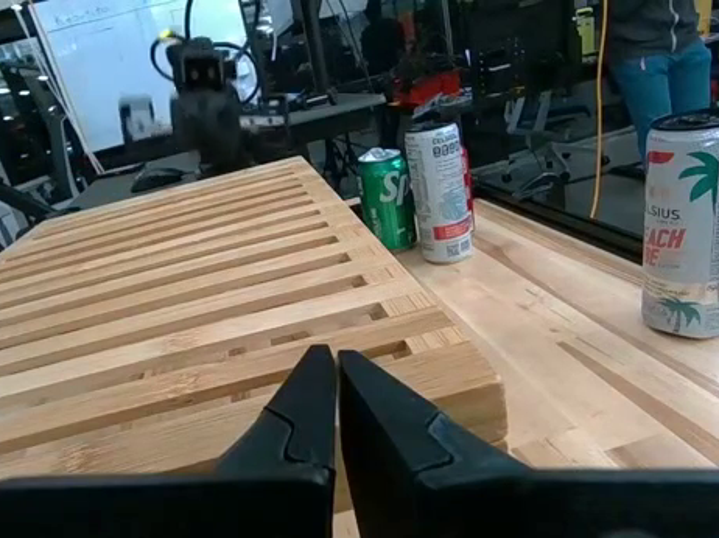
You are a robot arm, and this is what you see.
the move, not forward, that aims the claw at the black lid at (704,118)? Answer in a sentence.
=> Slide 10.0 in right and 1.5 in up.
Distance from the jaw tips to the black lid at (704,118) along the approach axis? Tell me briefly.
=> 9.8 in forward.
